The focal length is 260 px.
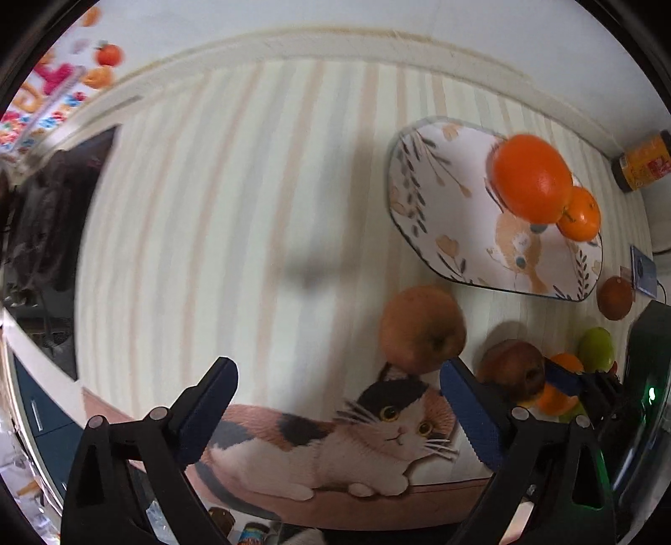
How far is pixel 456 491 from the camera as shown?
190 mm

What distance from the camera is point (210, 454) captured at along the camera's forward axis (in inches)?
7.89

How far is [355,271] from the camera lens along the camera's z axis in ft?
0.690

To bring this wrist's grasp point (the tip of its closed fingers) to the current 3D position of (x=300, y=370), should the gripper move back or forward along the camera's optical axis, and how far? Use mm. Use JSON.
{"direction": "forward", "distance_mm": 75}

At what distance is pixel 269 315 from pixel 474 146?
0.824ft

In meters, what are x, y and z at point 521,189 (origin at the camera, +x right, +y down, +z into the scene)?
(0.146, -0.076, 0.155)

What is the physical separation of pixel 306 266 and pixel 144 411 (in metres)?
0.251

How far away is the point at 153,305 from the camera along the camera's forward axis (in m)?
0.213

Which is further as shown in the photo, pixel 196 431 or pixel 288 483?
pixel 288 483

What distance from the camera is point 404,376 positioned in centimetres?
20.3

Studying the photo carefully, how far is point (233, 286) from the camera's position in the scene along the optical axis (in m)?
0.212

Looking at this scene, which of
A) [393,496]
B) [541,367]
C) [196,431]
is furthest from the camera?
[393,496]

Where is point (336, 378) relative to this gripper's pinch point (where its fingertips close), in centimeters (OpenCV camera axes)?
(-0.1, 4.3, 7.4)

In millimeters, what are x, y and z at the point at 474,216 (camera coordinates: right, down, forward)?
(123, -61, 204)

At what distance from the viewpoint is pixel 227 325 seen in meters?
0.210

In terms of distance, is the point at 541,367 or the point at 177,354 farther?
the point at 177,354

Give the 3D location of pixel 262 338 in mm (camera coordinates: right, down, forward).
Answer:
(-64, 45, 208)

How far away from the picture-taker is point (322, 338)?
0.207m

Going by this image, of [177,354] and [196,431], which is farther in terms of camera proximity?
[177,354]

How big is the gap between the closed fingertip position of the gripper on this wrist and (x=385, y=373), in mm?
92

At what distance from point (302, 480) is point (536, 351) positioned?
24.2 cm

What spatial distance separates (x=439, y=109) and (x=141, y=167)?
0.360 meters

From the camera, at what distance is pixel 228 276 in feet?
0.698

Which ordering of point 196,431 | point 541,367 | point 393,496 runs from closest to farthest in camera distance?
point 196,431 → point 541,367 → point 393,496

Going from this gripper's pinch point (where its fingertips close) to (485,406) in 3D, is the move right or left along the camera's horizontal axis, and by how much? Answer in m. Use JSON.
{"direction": "right", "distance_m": 0.050}

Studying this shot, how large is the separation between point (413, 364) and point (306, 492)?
0.596ft

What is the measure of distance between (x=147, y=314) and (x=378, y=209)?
250 millimetres
